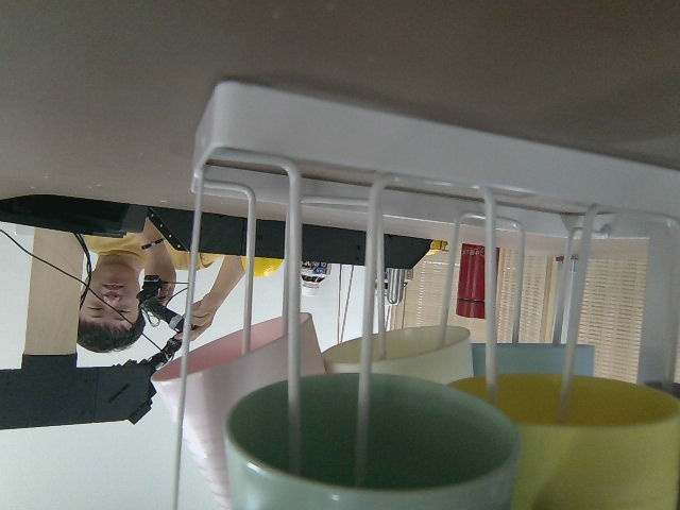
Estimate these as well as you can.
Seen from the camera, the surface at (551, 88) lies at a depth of 9.8 centimeters.
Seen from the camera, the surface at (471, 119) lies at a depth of 12.3 centimeters.
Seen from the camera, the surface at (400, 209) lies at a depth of 26.5 centimeters.
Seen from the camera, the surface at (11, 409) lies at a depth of 99.3 centimeters.
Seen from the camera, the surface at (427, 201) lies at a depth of 26.9 centimeters.
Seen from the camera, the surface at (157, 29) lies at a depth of 8.7 centimeters.
